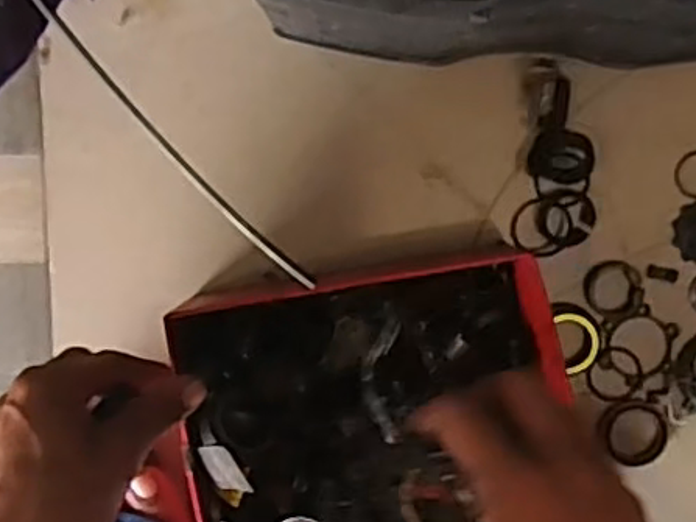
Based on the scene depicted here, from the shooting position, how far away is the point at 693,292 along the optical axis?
566 mm

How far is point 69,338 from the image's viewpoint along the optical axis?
1.886 ft

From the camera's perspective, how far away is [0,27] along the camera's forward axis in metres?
0.447

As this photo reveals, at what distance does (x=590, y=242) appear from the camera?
56.2 cm

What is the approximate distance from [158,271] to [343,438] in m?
0.157

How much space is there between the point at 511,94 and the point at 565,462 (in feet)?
0.846

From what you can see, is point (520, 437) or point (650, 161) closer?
point (520, 437)

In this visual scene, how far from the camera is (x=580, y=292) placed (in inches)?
22.17

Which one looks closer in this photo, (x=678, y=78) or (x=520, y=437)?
(x=520, y=437)

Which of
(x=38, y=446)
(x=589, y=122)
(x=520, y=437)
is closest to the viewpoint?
(x=520, y=437)

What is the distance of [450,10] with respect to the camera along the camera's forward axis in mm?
363

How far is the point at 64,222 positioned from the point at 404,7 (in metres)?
0.297

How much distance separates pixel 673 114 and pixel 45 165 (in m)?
0.379

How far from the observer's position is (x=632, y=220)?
0.564 m

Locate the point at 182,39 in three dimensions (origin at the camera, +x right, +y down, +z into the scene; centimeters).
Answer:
(-9.7, -13.0, 55.9)

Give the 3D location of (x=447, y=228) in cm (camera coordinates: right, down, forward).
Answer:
(6.0, -2.0, 56.6)

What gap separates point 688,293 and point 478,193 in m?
0.142

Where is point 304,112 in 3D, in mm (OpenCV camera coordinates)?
(-26, -88, 564)

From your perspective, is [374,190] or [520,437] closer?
[520,437]

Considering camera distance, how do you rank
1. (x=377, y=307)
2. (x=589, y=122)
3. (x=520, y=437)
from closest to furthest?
(x=520, y=437) → (x=377, y=307) → (x=589, y=122)

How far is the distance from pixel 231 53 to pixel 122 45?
64mm

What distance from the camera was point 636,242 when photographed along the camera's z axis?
22.22 inches

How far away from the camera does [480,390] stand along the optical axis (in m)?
0.394
